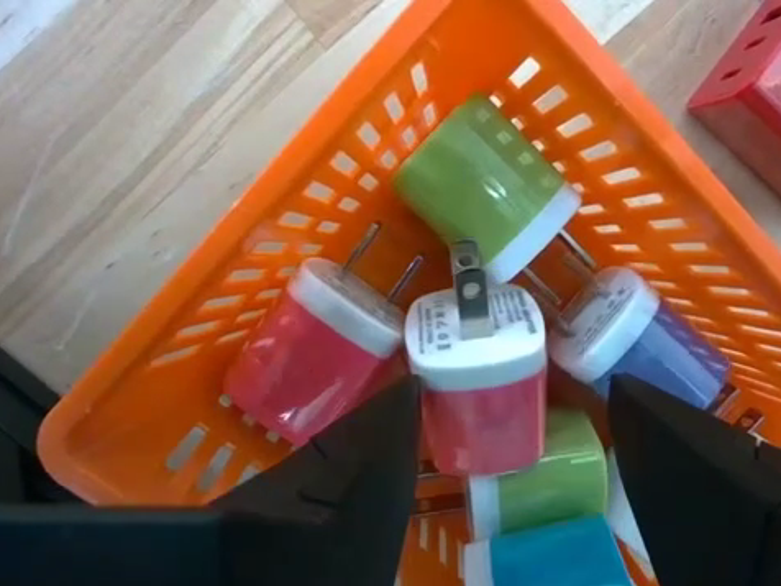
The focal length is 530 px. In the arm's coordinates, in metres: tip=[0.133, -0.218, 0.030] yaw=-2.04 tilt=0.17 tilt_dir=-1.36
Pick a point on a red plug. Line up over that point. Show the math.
Red plug: at (474, 386)
Where the gripper would land: (519, 393)
Error right in the picture ≈ -0.011 m
Error up in the picture ≈ 0.009 m
Picture right, in the arm's axes = (cos(yaw), sin(yaw)) = (cos(-2.04), sin(-2.04)) = (-0.452, -0.892)
Picture up, in the arm's axes = (-sin(yaw), cos(yaw)) = (0.892, -0.452)
Move = error right × picture right + error up × picture up = -0.011 × (-0.452, -0.892) + 0.009 × (0.892, -0.452) = (0.013, 0.006) m
New position = tip + move = (0.133, -0.218) + (0.013, 0.006) = (0.146, -0.212) m
Length of the move = √(0.013² + 0.006²) = 0.014 m
Lined up already (within 0.02 m)? 0.014 < 0.02, so yes
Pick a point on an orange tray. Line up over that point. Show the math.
Orange tray: at (189, 411)
Where the gripper would land: (519, 393)
Error right in the picture ≈ -0.066 m
Error up in the picture ≈ -0.001 m
Picture right, in the arm's axes = (cos(yaw), sin(yaw)) = (cos(-2.04), sin(-2.04)) = (-0.452, -0.892)
Picture up, in the arm's axes = (-sin(yaw), cos(yaw)) = (0.892, -0.452)
Move = error right × picture right + error up × picture up = -0.066 × (-0.452, -0.892) + (-0.001) × (0.892, -0.452) = (0.029, 0.059) m
New position = tip + move = (0.133, -0.218) + (0.029, 0.059) = (0.162, -0.159) m
Length of the move = √(0.029² + 0.059²) = 0.066 m
Lined up already (within 0.02 m)? 0.066 ≥ 0.02, so no
